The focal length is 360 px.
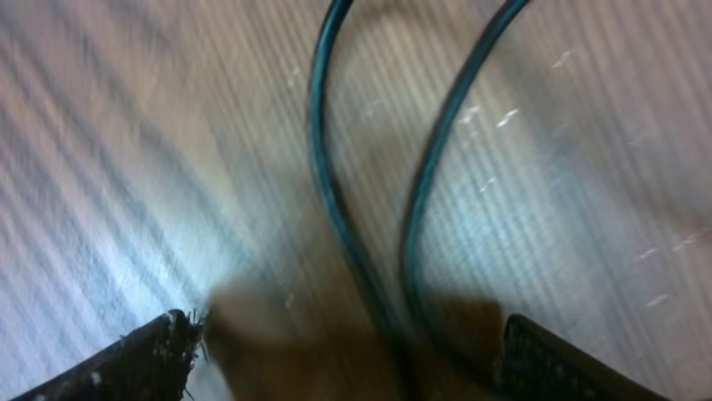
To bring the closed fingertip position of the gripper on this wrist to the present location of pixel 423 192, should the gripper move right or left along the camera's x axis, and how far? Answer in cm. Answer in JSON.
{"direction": "right", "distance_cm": 2.0}

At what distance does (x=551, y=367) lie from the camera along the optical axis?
0.231 feet

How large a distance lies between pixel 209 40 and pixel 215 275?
6.8cm

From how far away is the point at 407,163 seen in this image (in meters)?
0.10

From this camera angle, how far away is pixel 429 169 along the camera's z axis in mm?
101

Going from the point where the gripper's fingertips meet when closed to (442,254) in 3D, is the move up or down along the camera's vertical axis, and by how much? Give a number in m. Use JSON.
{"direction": "up", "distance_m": 0.019}

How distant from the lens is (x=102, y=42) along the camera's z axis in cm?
10.6

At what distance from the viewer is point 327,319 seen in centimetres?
10.2

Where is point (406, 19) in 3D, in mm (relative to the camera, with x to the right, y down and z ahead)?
(15, -51, 101)

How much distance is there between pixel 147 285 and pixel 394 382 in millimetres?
76

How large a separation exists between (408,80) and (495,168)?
0.03 meters

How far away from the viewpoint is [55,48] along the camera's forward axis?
0.11 meters

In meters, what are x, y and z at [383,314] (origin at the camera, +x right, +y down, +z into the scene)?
(0.009, 0.032, 0.101)

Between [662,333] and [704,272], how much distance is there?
0.02 meters

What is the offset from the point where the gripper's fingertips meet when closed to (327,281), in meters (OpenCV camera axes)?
(-0.007, -0.012, 0.007)

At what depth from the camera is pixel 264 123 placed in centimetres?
10.3

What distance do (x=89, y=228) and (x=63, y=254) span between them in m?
0.01

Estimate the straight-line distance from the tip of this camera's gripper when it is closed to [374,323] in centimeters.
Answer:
0.9

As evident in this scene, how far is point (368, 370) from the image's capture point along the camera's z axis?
10.1cm

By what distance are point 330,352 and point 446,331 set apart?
33mm

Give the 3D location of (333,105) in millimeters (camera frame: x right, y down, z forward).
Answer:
(-6, -26, 102)

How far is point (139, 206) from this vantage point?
0.343ft
